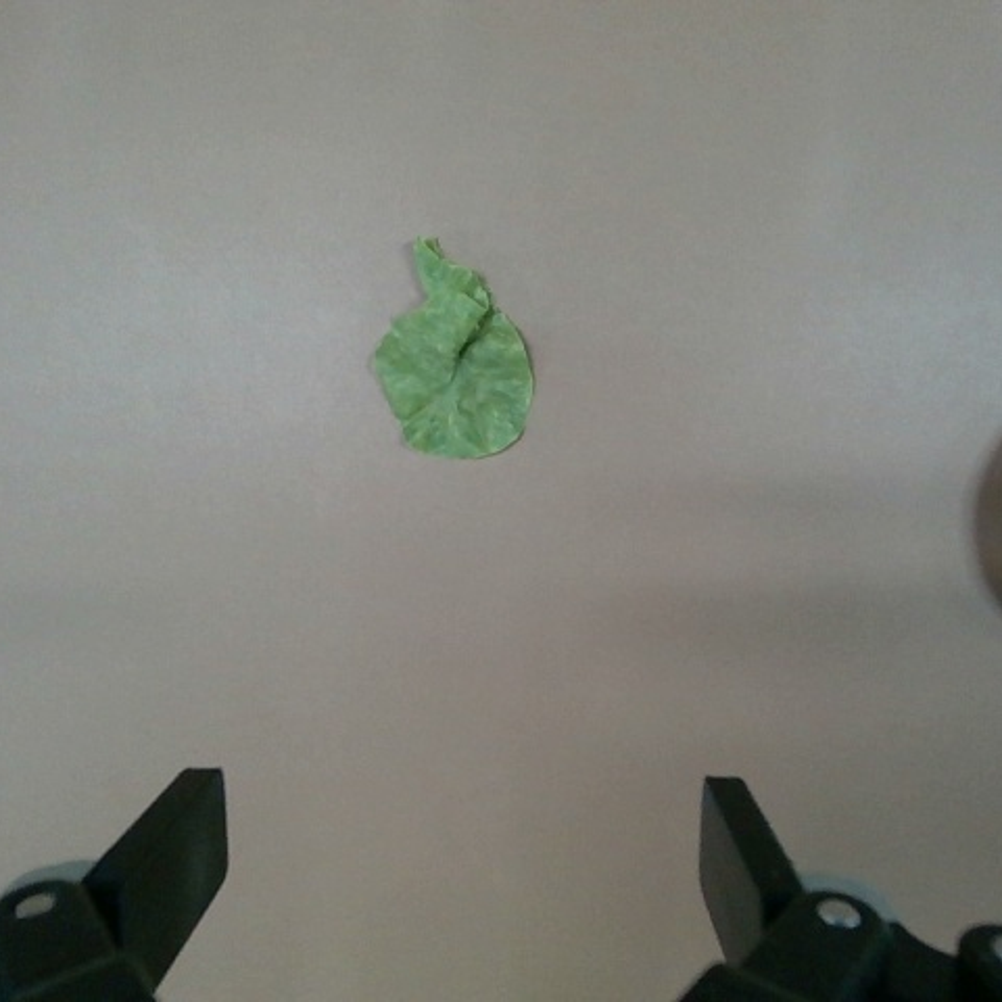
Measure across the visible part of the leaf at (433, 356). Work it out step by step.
Actual size ≈ 9.8 cm
Endpoints: (381, 381), (509, 321)
Size in pixels = sqrt((509 - 381)^2 + (381 - 321)^2) = 141 px
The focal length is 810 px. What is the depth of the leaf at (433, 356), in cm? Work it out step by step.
Depth = focal length * actual size / size in pixels = 810 * 9.8 / 141 = 56.3 cm
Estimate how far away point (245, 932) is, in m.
0.61
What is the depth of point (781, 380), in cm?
56.1
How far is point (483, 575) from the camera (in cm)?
57.9
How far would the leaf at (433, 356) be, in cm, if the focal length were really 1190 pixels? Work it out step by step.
Depth = focal length * actual size / size in pixels = 1190 * 9.8 / 141 = 82.7 cm
